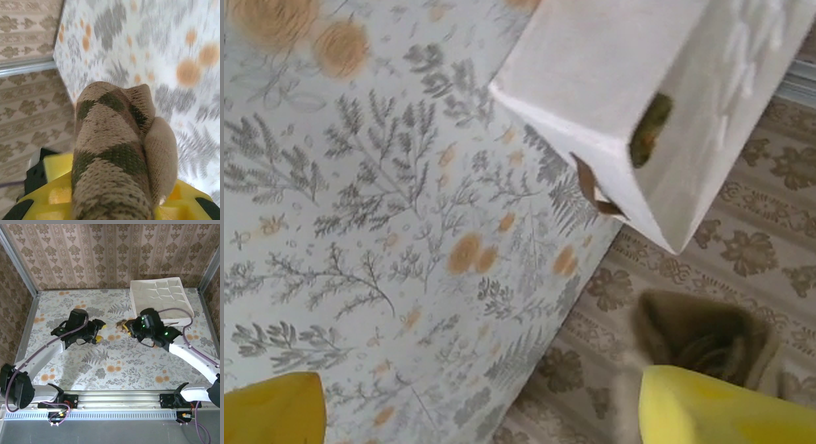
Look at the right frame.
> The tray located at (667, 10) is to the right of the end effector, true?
yes
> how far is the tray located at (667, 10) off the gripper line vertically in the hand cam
4.5cm up
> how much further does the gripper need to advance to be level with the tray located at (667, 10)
approx. 25.2cm
